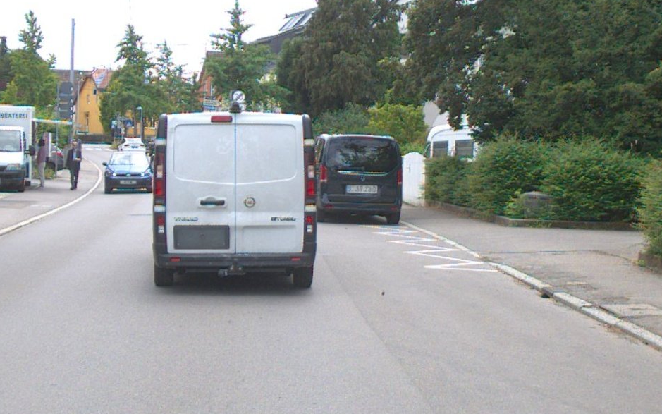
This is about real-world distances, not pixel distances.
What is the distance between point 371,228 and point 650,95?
23.9 feet

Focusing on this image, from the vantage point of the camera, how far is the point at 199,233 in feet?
39.8

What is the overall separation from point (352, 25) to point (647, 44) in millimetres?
34382

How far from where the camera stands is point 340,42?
59363 mm

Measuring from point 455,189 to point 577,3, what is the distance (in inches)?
210

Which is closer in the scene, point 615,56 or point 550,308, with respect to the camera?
point 550,308

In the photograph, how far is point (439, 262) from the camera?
54.5ft

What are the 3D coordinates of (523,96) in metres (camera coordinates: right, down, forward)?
(4.65, -2.53, 27.51)

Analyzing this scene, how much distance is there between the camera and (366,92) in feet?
193

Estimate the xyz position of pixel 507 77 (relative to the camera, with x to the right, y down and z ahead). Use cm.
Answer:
(422, -296, 2723)

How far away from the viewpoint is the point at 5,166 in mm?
36323

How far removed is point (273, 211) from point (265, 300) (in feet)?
3.04

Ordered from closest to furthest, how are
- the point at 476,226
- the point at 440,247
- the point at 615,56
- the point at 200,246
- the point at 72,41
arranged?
the point at 200,246 < the point at 440,247 < the point at 476,226 < the point at 615,56 < the point at 72,41

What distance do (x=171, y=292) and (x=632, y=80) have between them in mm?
16389

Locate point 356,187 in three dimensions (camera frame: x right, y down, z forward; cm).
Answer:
(55, -40, 2435)

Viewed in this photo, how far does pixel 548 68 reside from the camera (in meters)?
26.0

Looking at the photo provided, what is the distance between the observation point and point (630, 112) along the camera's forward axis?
91.9 ft

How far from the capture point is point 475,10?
3114 centimetres

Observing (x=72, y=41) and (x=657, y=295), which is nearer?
(x=657, y=295)

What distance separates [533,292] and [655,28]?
47.0ft

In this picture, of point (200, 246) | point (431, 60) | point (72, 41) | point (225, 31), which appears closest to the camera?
point (200, 246)

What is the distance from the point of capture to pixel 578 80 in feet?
87.9

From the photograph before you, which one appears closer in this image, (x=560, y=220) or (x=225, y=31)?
(x=560, y=220)
